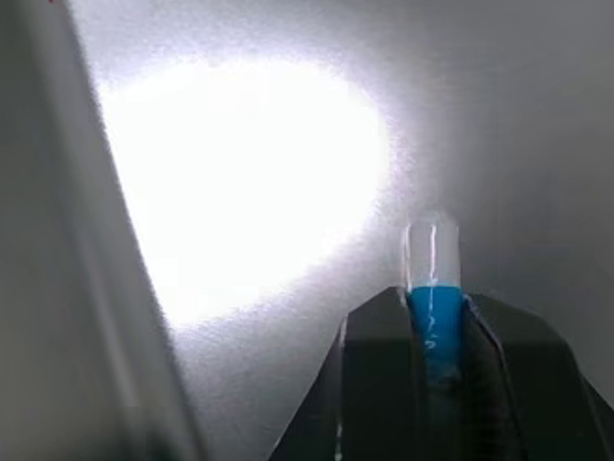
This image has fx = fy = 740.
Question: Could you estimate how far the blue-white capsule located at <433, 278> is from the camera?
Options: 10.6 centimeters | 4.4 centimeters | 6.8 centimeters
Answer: 10.6 centimeters

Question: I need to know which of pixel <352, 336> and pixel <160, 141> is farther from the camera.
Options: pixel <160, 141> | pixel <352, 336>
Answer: pixel <160, 141>

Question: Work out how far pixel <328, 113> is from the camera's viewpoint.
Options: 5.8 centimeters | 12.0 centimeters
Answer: 12.0 centimeters

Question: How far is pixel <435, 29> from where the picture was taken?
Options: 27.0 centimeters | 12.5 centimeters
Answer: 12.5 centimeters

